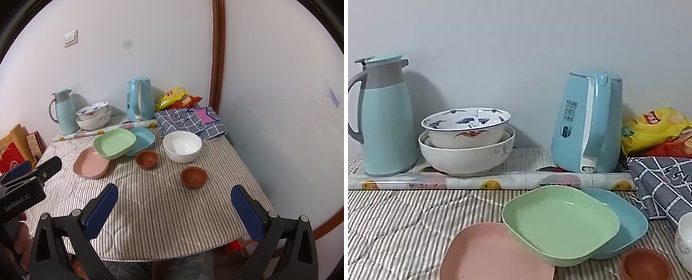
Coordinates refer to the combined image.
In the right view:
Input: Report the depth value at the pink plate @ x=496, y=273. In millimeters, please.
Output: It's 363 mm away.
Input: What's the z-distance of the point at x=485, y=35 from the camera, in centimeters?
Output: The point at x=485, y=35 sits about 64.2 cm away.
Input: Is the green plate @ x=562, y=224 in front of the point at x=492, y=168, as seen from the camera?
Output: yes
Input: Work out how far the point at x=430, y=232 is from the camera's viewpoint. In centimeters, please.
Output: 44.5 cm from the camera.
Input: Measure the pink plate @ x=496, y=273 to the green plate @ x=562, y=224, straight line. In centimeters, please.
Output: ~11.5 cm
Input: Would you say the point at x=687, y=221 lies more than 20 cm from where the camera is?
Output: yes
